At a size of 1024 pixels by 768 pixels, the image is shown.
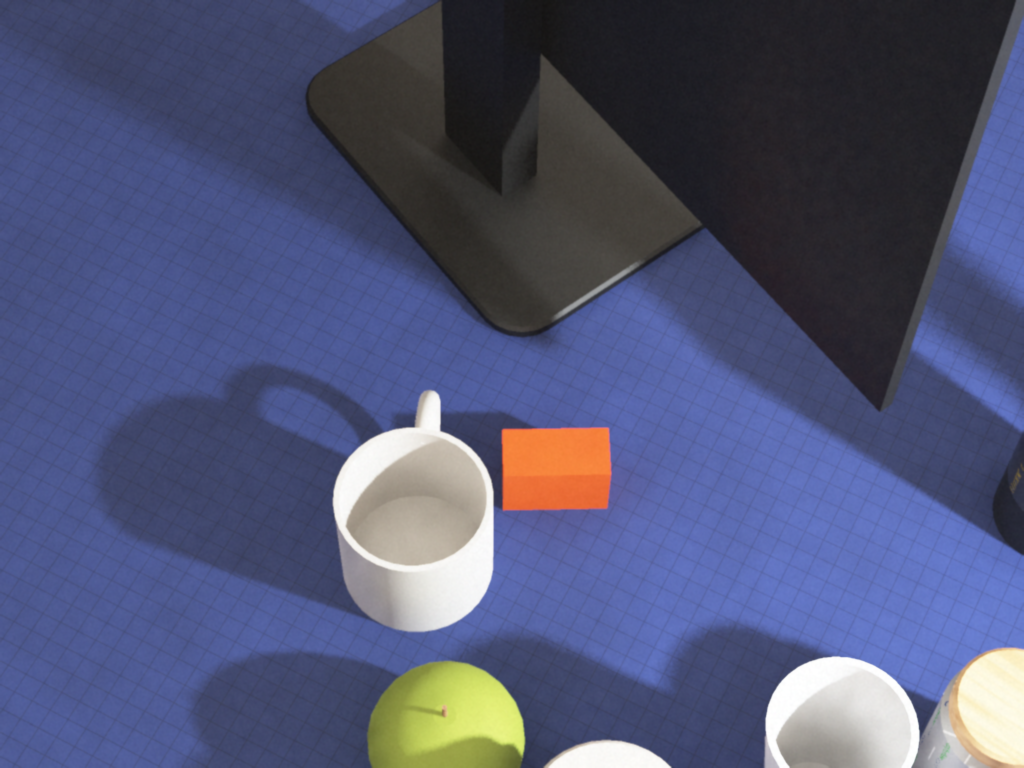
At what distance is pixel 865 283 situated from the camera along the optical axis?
1009mm

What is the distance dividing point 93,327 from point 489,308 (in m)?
0.221

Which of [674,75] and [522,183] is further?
[522,183]

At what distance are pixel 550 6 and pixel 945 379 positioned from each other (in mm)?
305

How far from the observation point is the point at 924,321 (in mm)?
1236

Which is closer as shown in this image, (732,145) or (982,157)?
(732,145)

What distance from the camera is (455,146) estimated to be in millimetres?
1279

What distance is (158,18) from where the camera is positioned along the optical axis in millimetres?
1334

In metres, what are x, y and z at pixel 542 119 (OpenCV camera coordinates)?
(0.018, -0.155, 1.288)

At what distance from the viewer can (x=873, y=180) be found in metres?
0.951

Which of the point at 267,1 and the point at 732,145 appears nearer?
the point at 732,145

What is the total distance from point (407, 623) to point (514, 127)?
28.1 cm

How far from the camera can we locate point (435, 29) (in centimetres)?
132.0

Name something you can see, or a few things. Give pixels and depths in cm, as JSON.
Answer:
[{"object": "mug", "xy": [415, 523], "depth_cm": 116.9}]

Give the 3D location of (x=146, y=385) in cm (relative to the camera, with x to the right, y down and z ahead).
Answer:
(-20.1, 0.1, 121.2)

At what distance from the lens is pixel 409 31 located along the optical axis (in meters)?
1.319

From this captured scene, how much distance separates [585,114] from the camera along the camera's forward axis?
1.291 meters

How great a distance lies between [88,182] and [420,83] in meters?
0.202
